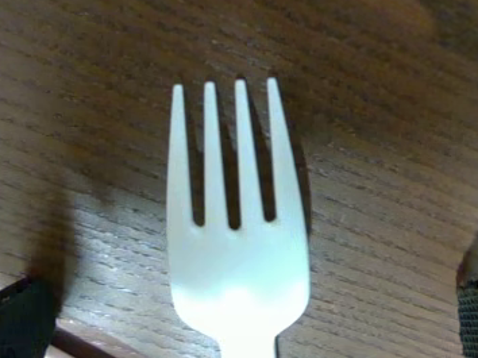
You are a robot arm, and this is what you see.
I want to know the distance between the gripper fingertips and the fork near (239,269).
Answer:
approximately 0.011 m
